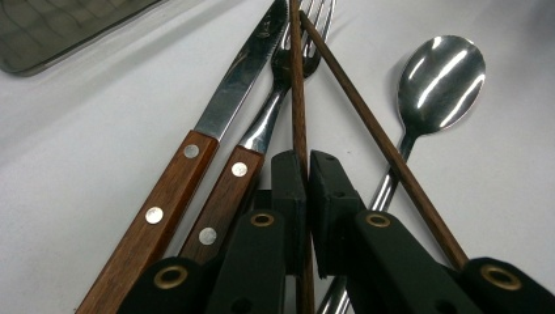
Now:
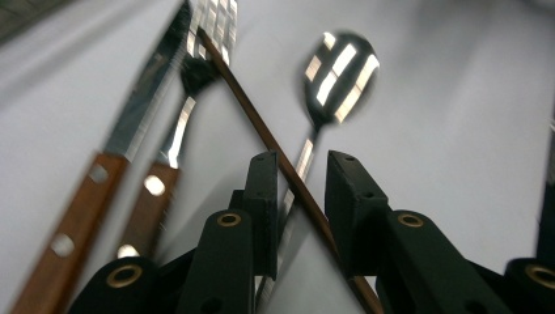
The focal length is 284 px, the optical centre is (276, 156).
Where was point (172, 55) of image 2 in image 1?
[264, 46]
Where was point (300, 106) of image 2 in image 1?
[393, 112]
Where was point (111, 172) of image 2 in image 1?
[202, 149]
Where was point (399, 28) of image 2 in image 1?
[508, 39]
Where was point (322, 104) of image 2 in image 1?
[420, 111]
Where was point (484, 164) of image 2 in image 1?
out of view
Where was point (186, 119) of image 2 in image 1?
[274, 110]
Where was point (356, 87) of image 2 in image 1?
[458, 97]
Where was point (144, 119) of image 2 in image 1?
[235, 104]
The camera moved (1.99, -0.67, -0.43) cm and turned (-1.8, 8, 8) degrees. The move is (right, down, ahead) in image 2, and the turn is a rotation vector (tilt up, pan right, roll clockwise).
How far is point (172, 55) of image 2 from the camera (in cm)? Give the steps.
Match in image 1: (264, 46)
Lens distortion: small
Corrected for the turn = (264, 46) rotated by (1.8, -8, -8) degrees = (207, 39)
Shift in x = 207 - 172 = 35 px
Pixels from centre = 207 - 276 = -69 px
Depth = (focal length · move right - pixels from centre · move ahead) / shift = (284 · 1.99 - (-69) · (-0.43)) / 35 = (565.16 - 29.67) / 35 = 535.49 / 35 = 15.3 cm
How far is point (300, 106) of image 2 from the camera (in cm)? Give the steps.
Match in image 1: (393, 112)
Lens distortion: small
Corrected for the turn = (393, 112) rotated by (1.8, -8, -8) degrees = (342, 92)
Shift in x = 342 - 300 = 42 px
Pixels from centre = 342 - 276 = 66 px
Depth = (focal length · move right - pixels from centre · move ahead) / shift = (284 · 1.99 - 66 · (-0.43)) / 42 = (565.16 - (-28.38)) / 42 = 593.54 / 42 = 14.1 cm
